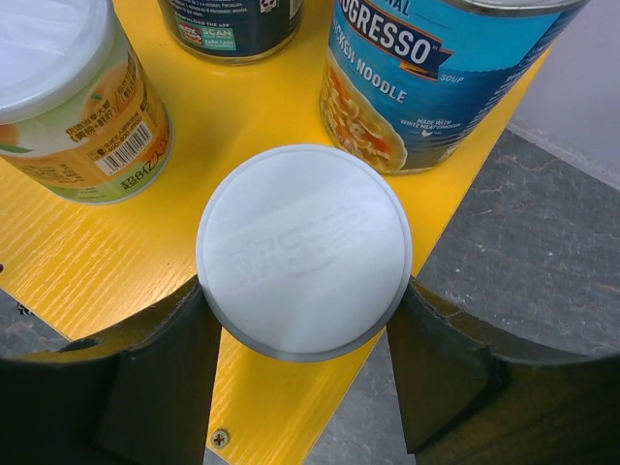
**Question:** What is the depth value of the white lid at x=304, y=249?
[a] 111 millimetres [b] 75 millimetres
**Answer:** a

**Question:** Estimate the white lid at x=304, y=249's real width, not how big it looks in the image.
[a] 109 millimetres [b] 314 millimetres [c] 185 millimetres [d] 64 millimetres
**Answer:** d

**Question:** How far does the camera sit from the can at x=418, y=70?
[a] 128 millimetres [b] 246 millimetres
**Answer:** a

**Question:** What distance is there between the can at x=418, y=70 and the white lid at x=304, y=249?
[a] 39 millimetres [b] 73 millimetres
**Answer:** b

